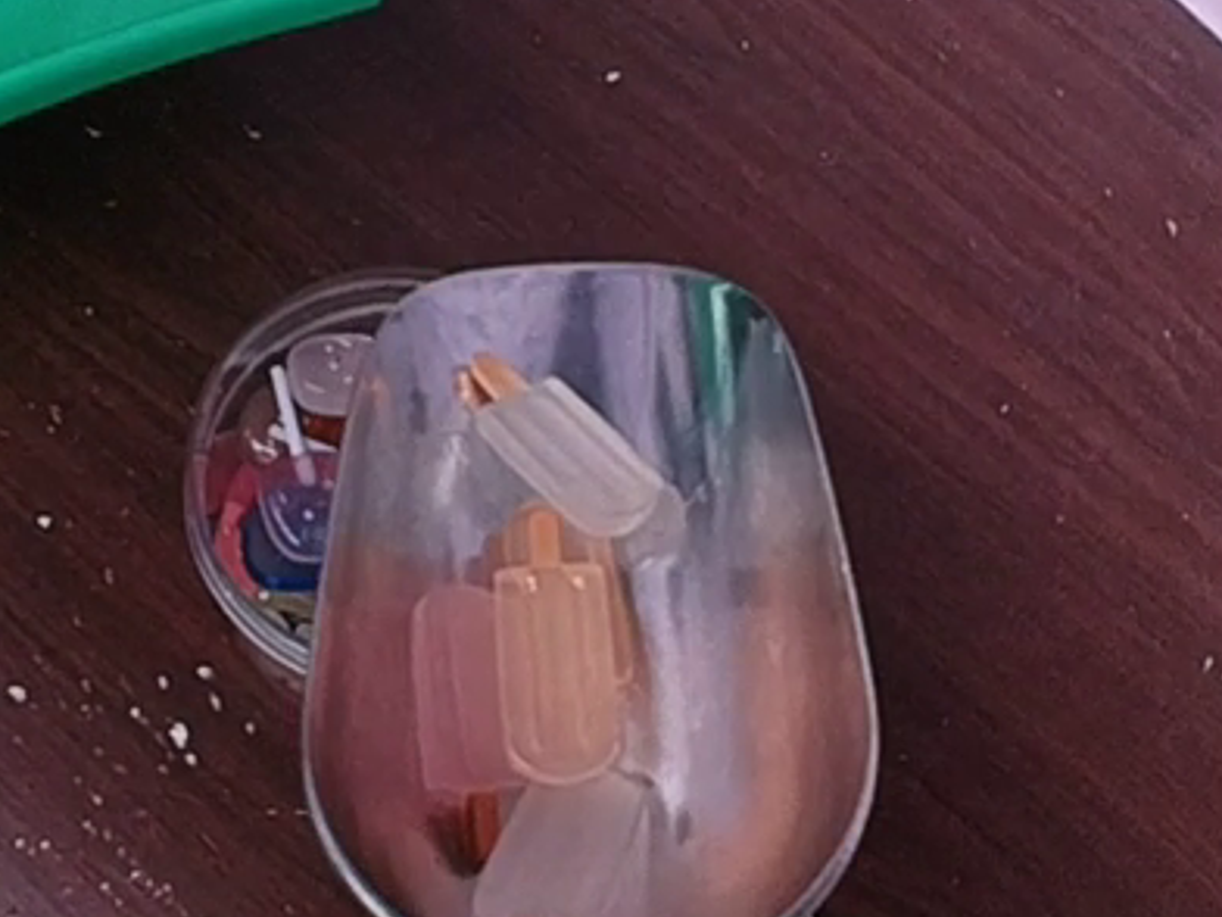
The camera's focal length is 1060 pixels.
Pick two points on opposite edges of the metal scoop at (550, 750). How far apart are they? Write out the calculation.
Actual span ≈ 5.6 cm
Edges: (307, 750), (874, 750)
Span in the image = 874 - 307 = 567 px
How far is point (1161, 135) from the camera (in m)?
0.381
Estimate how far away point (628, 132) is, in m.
0.312
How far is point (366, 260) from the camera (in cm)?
27.6
